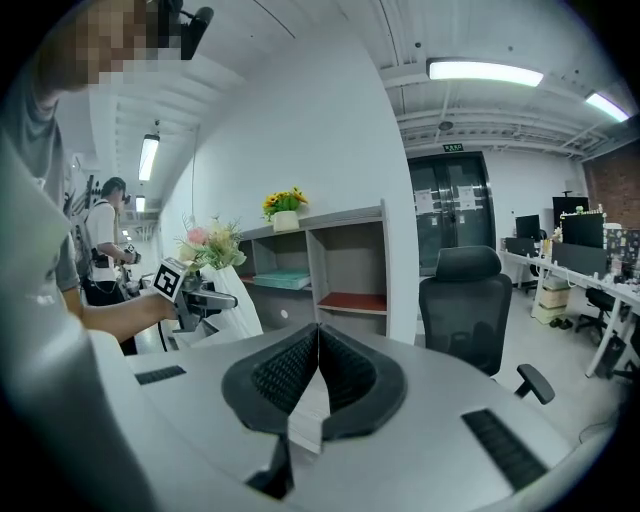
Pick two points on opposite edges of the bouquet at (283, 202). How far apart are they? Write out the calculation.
Real span ≈ 16.5 cm
Opposite edges: (263, 211), (302, 194)
Span in the image = √((302 - 263)² + (211 - 194)²) = 43 px
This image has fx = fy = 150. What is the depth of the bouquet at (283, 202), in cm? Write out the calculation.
Distance from the camera = focal length · real span / span in the image = 150 · 16.5 / 43 = 57.6 cm
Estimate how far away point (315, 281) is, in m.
0.513
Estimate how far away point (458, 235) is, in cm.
229.2
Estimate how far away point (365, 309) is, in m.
0.430
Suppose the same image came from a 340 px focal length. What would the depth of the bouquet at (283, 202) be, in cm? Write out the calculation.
Distance from the camera = focal length · real span / span in the image = 340 · 16.5 / 43 = 130.5 cm
